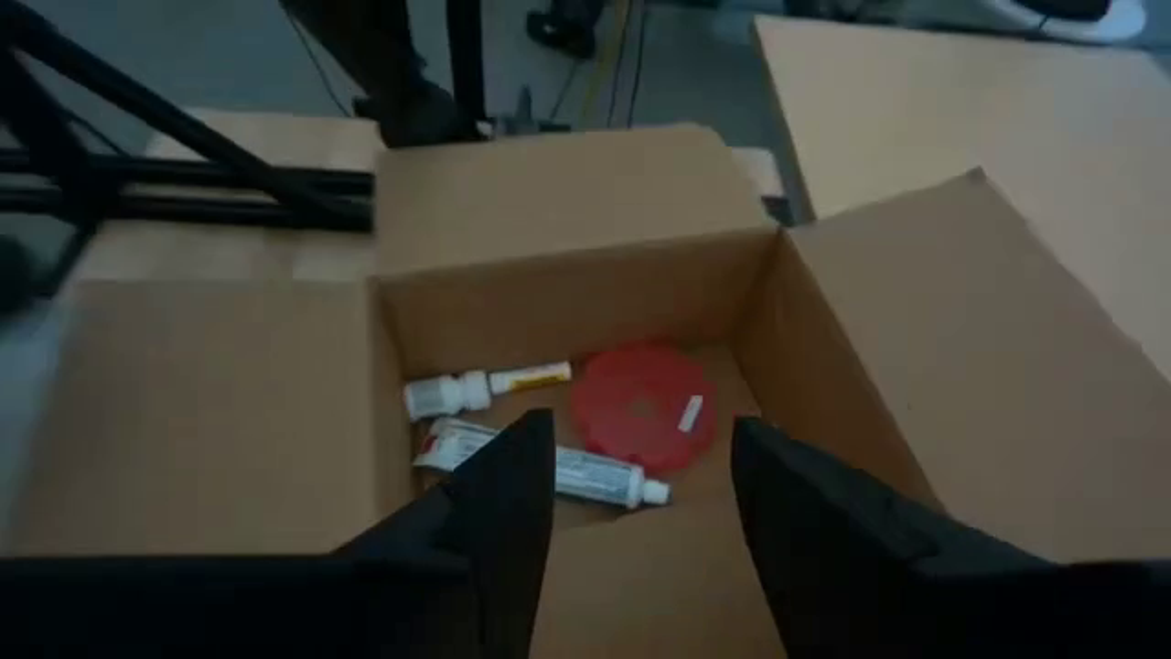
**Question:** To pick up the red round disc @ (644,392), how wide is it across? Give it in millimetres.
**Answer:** roughly 124 millimetres

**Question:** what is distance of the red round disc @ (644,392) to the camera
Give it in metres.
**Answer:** roughly 0.522 metres

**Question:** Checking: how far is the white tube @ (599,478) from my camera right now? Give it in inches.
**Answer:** roughly 18.3 inches

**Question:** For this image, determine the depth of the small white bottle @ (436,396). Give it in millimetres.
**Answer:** roughly 501 millimetres

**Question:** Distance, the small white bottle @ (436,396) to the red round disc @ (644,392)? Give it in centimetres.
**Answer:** roughly 17.8 centimetres

